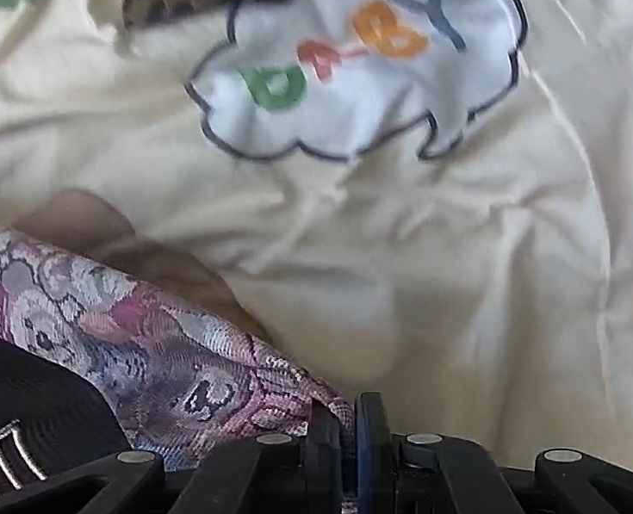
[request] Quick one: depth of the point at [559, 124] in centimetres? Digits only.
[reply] 28.6
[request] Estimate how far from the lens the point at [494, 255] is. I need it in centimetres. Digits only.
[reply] 28.7
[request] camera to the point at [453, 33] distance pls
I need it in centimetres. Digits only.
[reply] 31.0
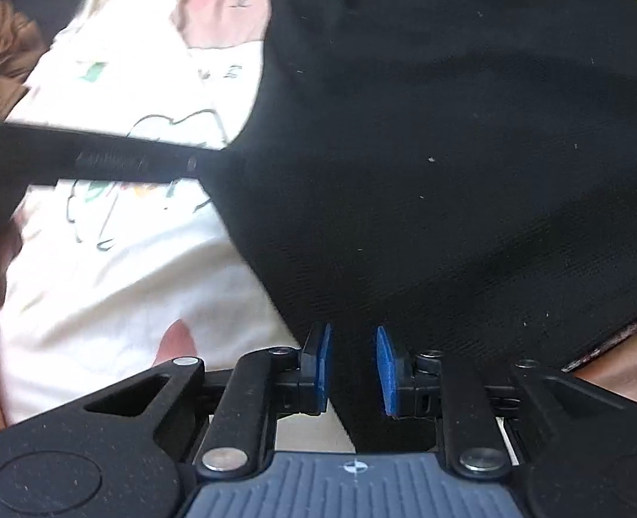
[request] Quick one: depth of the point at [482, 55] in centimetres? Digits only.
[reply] 26.5
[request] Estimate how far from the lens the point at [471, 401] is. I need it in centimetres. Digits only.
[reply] 7.3
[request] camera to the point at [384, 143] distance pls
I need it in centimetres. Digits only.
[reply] 26.2
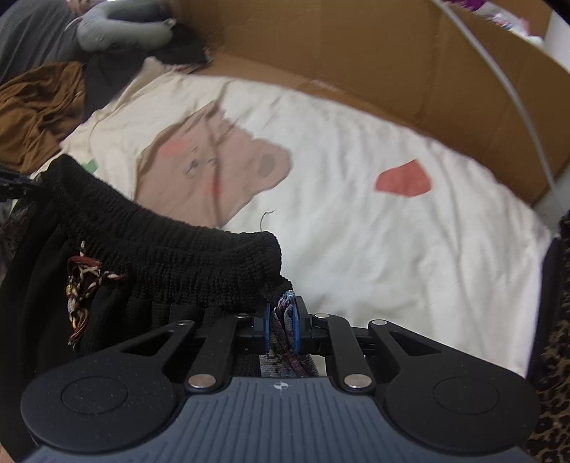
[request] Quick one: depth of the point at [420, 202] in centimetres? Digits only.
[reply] 26.3
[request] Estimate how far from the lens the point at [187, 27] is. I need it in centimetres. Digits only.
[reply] 50.0
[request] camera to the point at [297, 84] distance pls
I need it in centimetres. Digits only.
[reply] 42.9
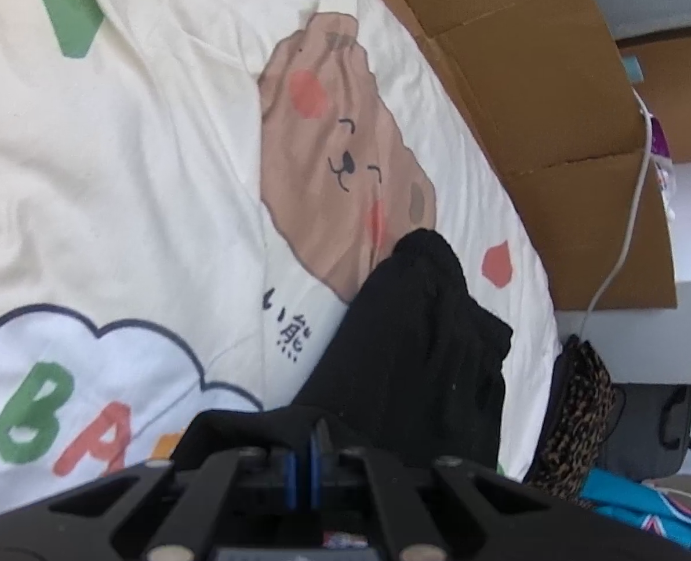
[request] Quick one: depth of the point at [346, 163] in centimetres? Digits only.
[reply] 29.4
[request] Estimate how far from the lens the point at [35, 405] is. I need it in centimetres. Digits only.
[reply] 13.7
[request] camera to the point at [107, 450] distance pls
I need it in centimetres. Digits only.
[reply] 15.6
